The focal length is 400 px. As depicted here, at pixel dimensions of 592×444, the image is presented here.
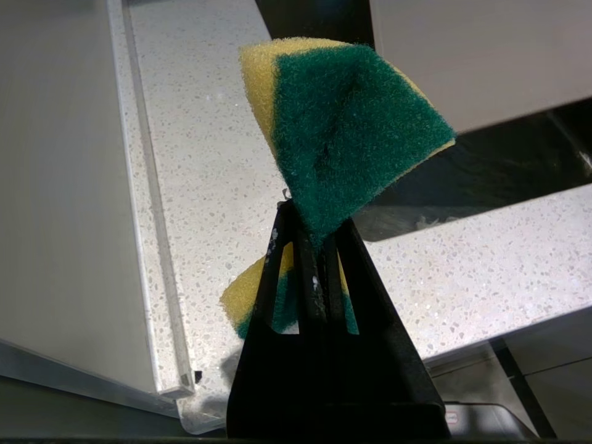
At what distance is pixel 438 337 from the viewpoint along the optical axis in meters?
0.325

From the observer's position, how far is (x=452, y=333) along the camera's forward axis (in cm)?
32.7

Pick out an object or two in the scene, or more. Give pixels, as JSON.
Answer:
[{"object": "speckled counter", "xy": [226, 153]}]

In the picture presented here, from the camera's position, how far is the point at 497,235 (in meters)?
0.374

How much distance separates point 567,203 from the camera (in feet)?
1.294

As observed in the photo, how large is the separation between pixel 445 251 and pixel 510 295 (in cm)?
6.2

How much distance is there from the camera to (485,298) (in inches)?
13.48

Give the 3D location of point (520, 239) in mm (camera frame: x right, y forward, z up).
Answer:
(204, 373, -16)

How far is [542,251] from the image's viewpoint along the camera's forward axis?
367 mm

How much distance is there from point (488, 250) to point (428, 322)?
9.2 centimetres

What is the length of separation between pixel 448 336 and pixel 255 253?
175mm

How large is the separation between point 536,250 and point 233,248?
10.76 inches

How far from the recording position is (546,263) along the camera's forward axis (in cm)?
36.2

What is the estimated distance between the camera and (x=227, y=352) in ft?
1.036

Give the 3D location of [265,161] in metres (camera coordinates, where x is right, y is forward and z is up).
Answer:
(-0.033, 0.424, 0.064)
